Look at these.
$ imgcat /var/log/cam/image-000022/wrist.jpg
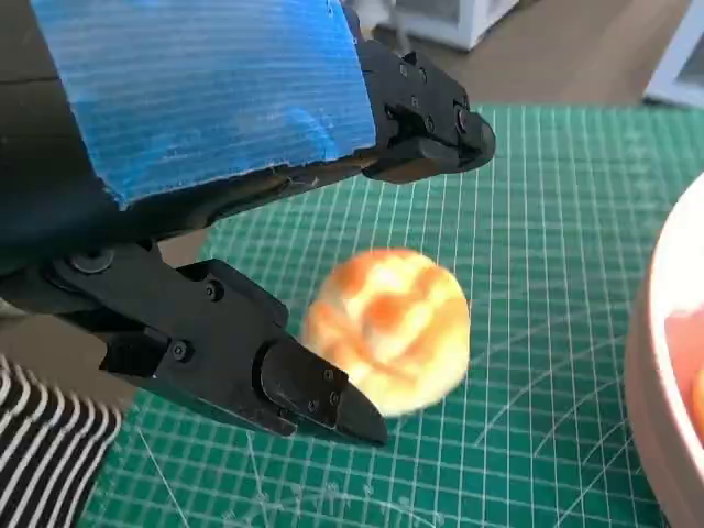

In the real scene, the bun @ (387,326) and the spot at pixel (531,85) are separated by 132.9 cm, point to point.
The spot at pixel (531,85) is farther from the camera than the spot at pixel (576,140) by 98.2 cm.
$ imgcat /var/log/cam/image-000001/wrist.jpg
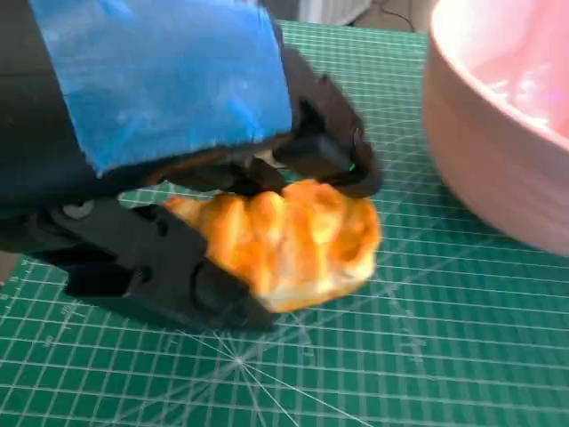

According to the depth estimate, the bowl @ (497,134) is 14.2 cm from the camera.
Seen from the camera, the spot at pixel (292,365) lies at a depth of 16.5 cm.
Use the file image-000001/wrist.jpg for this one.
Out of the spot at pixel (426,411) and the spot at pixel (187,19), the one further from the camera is the spot at pixel (426,411).
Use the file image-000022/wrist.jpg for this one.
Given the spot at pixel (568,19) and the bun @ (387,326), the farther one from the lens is the spot at pixel (568,19).
